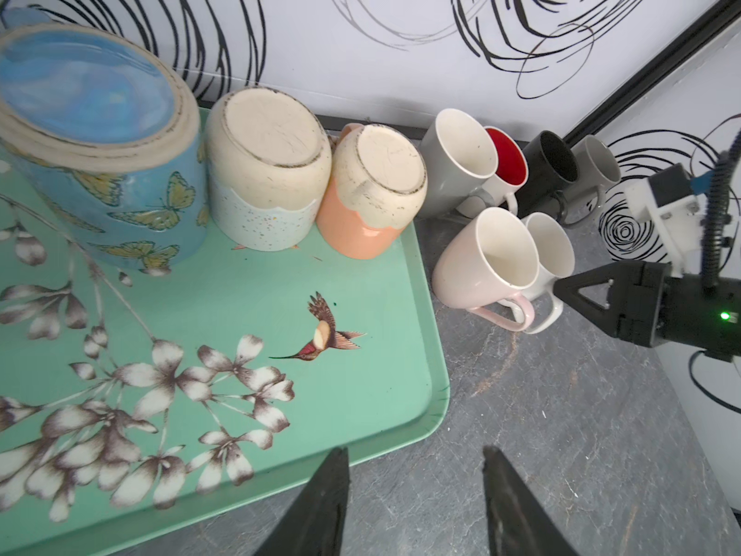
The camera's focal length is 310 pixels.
Q: What's the sideways correction so the jaws line up with the green floral tray at (312, 289)? Measure in cm.
A: 9.8 to the left
Q: In the direction the gripper is pointing, how far off is the white mug at (548, 249)? Measure in cm. Number only.
A: 30.1
Q: Side of the blue butterfly mug at (100, 144) with respect to the end effector: left or right?
A: left
Q: Measure how far the cream speckled mug at (264, 168) is from the gripper's fingertips. Measure in cm. Number only.
A: 19.4
Q: How far does the peach mug at (375, 192) sit from the gripper fingertips? Measure in cm. Number only.
A: 19.8
Q: Tell me the sideways offset of the white mug at (548, 249) relative to the end effector. Measure in cm.
A: 16.4 to the right
Q: Vertically, in the tool's frame, how far is it from the tool tip's line to the blue butterfly mug at (100, 144)? Measure in cm.
A: 7.6 up
